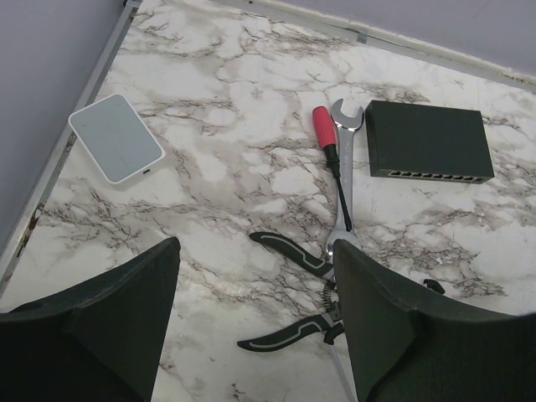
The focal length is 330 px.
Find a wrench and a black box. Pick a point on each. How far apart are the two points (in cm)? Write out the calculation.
Wrench: at (347, 125), depth ~ 43.3 cm
Black box: at (417, 141), depth ~ 41.7 cm
Difference in the image plane ~ 9.0 cm
Depth difference = 43.3 - 41.7 = 1.6 cm
Distance = sqrt(difference in the image plane**2 + depth difference**2) = sqrt(9.0**2 + 1.6**2) = 9.1 cm
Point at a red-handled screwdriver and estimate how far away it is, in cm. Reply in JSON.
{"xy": [324, 127], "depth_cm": 41.7}
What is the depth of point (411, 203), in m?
0.41
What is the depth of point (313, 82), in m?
0.45
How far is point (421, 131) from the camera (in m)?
0.42
